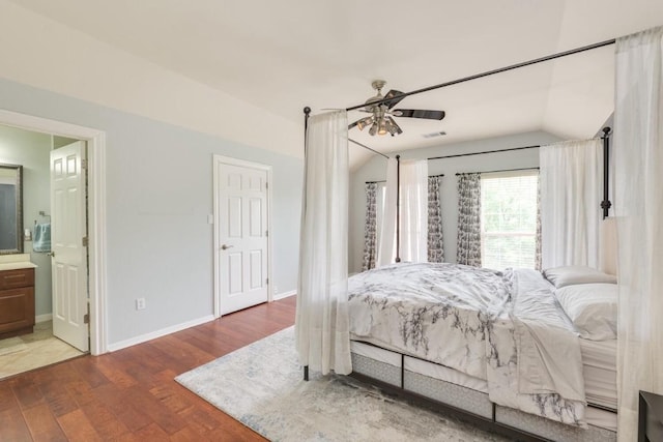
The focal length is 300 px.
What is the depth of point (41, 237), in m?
3.697
